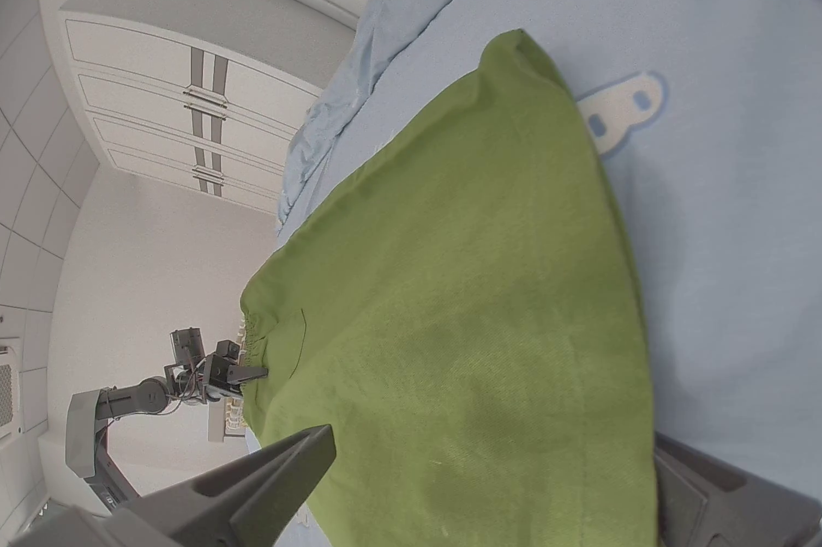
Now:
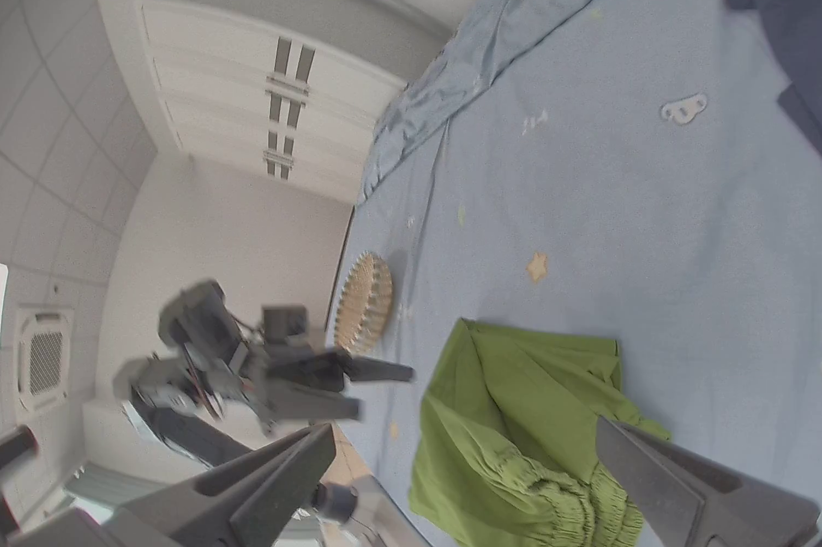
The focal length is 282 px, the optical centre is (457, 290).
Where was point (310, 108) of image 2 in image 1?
[231, 121]
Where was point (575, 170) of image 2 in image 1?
hidden
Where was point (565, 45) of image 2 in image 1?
[444, 27]
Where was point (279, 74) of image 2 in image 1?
[196, 88]
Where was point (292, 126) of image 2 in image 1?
[216, 141]
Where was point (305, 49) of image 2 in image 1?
[218, 60]
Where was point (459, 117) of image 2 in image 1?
[342, 137]
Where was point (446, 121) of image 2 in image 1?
[334, 141]
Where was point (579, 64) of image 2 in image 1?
[448, 50]
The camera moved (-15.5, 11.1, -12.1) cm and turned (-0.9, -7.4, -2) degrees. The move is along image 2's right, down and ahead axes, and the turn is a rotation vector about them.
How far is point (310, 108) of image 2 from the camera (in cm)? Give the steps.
Match in image 1: (231, 121)
Lens distortion: too large to triangulate
Depth by eye ≈ 133.2 cm
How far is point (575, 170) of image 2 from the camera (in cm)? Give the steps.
Match in image 1: hidden, so can't triangulate
Depth by eye ≈ 31.2 cm
